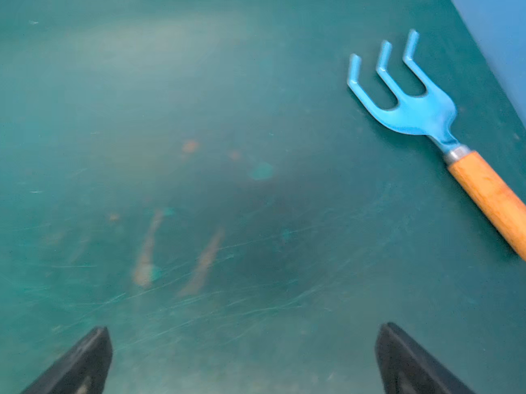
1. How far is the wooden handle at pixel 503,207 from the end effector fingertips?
227 millimetres.
